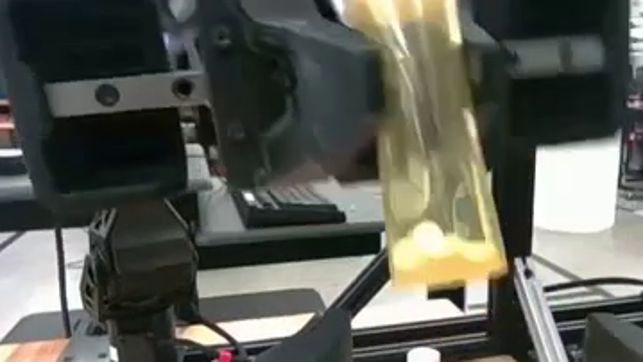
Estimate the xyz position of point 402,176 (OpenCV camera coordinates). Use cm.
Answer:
(1.4, -0.1, 10.1)

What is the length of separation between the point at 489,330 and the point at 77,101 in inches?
20.00

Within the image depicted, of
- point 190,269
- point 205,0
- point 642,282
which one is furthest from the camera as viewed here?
point 642,282

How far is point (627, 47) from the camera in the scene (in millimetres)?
181

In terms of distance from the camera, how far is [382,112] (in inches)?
3.99

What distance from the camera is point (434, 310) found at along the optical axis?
674 millimetres

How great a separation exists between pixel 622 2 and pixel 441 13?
0.11 meters

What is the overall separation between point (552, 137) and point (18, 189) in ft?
2.63

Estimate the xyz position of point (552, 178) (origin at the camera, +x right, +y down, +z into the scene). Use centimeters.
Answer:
(164.2, -2.6, 395.1)

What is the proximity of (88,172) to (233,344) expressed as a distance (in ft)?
1.36

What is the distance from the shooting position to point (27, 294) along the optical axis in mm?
3237

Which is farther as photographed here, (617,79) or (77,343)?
(77,343)

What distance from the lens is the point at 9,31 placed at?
166 mm

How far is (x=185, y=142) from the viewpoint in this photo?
19.0 cm

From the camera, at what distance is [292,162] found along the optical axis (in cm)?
13.7

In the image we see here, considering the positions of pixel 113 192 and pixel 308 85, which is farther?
pixel 113 192

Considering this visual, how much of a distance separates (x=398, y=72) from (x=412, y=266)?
34 mm

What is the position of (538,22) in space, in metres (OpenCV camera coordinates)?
(0.069, -0.051, 0.181)

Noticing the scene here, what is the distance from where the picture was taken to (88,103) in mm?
170

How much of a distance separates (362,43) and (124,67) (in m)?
0.10

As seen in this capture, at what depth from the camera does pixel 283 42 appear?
0.13 meters

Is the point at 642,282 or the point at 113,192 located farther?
the point at 642,282

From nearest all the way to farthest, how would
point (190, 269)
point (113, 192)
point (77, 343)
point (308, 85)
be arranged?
1. point (308, 85)
2. point (113, 192)
3. point (190, 269)
4. point (77, 343)
